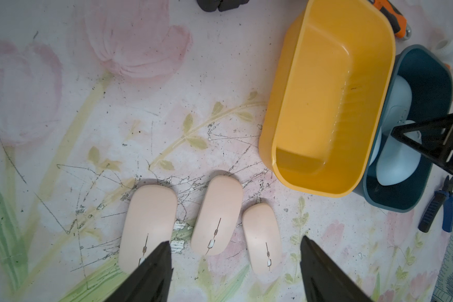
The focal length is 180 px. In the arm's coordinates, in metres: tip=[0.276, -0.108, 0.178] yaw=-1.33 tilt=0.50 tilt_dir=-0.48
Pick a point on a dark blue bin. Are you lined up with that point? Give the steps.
Dark blue bin: pixel (427, 75)
Spot straight below the gripper: (198, 179)
Error right in the picture ≈ 0.399 m
Error up in the picture ≈ 0.155 m
Picture right, in the arm's axes = (cos(yaw), sin(yaw)) = (cos(-1.33), sin(-1.33)) = (0.238, -0.971)
Picture up, in the arm's axes = (-sin(yaw), cos(yaw)) = (0.971, 0.238)
Move = error right · picture right + error up · picture up = 0.399 · (0.238, -0.971) + 0.155 · (0.971, 0.238) = (0.245, -0.351) m
Goal = tip + move = (0.276, -0.108) + (0.245, -0.351) = (0.521, -0.459) m
Distance to move = √(0.245² + (-0.351)²) = 0.428 m
Lined up (within 0.02 m)? 0.428 ≥ 0.02, so no
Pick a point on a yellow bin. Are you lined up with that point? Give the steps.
Yellow bin: pixel (333, 73)
Spot straight below the gripper: (198, 179)
Error right in the picture ≈ 0.228 m
Error up in the picture ≈ 0.155 m
Picture right, in the arm's axes = (cos(yaw), sin(yaw)) = (cos(-1.33), sin(-1.33)) = (0.238, -0.971)
Picture up, in the arm's axes = (-sin(yaw), cos(yaw)) = (0.971, 0.238)
Move = error right · picture right + error up · picture up = 0.228 · (0.238, -0.971) + 0.155 · (0.971, 0.238) = (0.205, -0.184) m
Goal = tip + move = (0.276, -0.108) + (0.205, -0.184) = (0.481, -0.292) m
Distance to move = √(0.205² + (-0.184)²) = 0.275 m
Lined up (within 0.02 m)? 0.275 ≥ 0.02, so no
